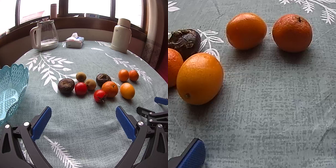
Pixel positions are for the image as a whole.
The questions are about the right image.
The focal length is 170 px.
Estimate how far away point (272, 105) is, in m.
0.130
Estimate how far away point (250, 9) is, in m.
0.224
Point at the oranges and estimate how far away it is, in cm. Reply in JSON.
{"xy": [246, 30], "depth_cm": 15.1}
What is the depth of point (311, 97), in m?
0.134
